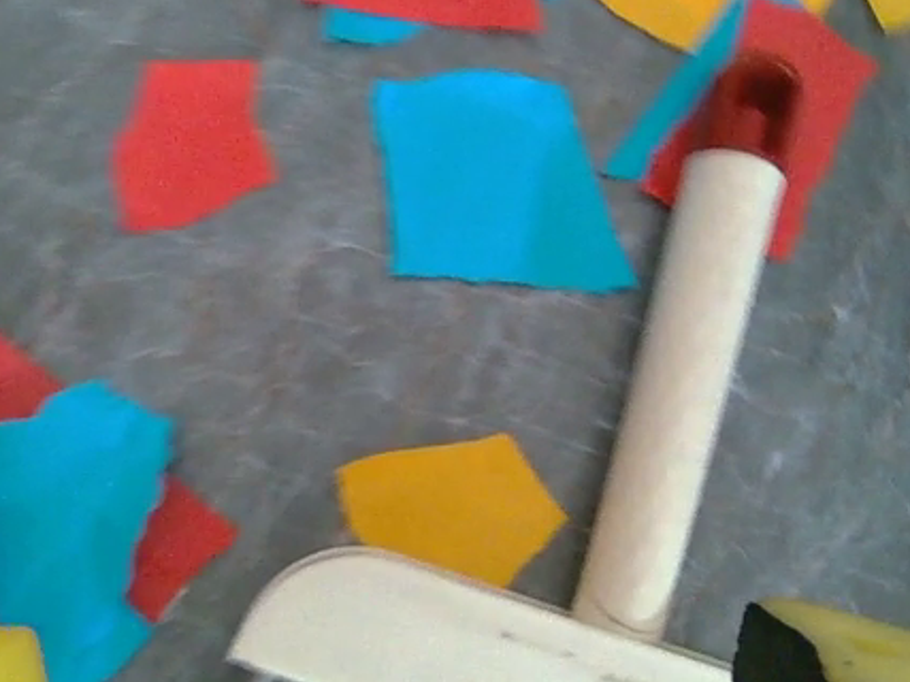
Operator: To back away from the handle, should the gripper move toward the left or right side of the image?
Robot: left
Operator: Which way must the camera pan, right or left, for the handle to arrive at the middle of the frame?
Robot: right
